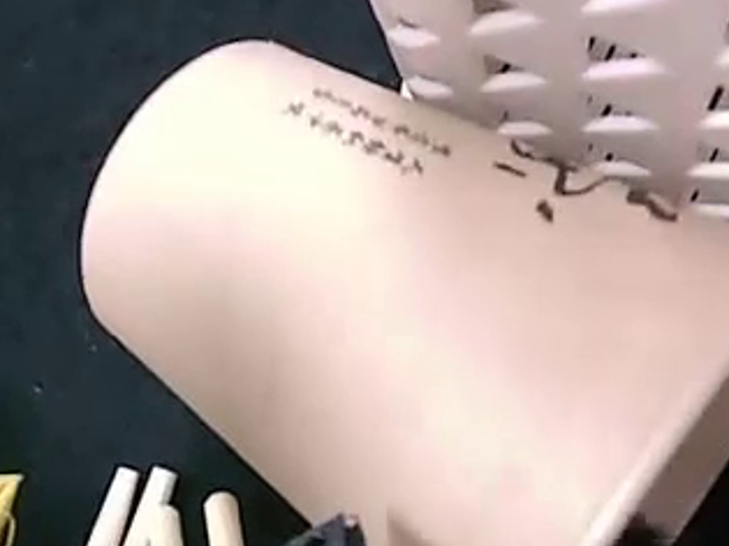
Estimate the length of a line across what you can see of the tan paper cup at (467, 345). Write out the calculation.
True size ≈ 10.5 cm
Endpoints: (142, 107), (693, 510)
Apparent size = √((693 − 142)² + (510 − 107)²) = 683 px
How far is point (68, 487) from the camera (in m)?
0.194
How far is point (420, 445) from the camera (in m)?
0.125
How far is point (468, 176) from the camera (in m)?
0.134
